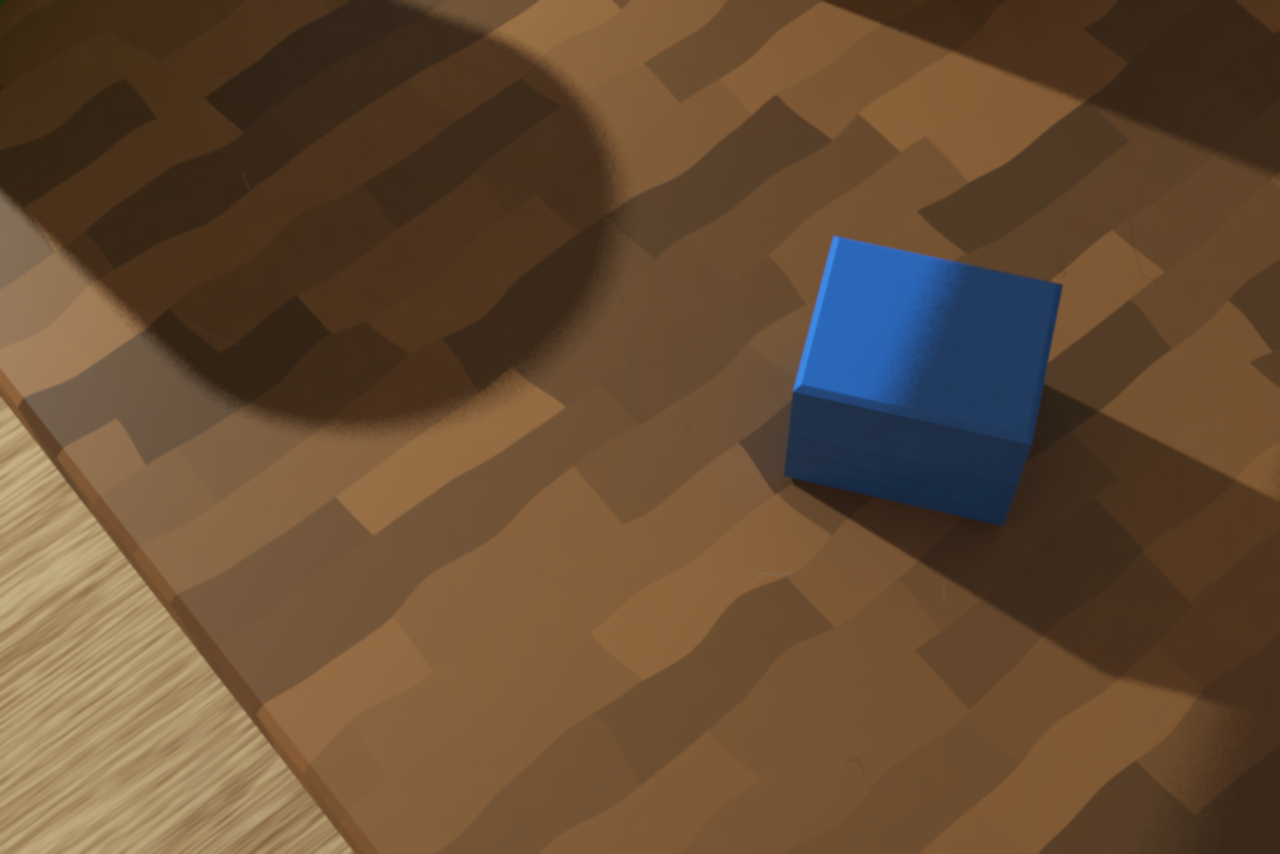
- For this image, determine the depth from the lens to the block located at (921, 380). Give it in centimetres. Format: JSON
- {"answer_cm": 36.0}
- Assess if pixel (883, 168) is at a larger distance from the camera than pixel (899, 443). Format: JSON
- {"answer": true}
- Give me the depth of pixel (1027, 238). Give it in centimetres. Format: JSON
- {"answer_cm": 41.8}
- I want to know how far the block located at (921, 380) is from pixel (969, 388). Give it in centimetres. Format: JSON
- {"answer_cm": 0.9}
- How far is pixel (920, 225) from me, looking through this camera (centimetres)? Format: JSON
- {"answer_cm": 41.9}
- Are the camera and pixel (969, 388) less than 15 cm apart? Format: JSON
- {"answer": false}
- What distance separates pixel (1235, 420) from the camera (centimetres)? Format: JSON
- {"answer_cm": 39.7}
